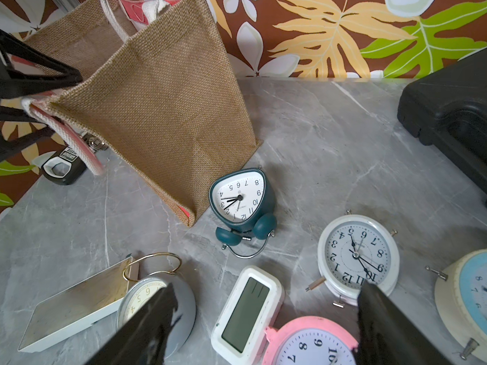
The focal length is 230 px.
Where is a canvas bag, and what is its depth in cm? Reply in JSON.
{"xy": [161, 101], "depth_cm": 27.4}
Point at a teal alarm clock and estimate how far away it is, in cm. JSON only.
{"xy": [242, 199], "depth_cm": 32.6}
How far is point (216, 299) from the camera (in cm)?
30.7
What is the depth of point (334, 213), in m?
0.326
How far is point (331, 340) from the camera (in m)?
0.233
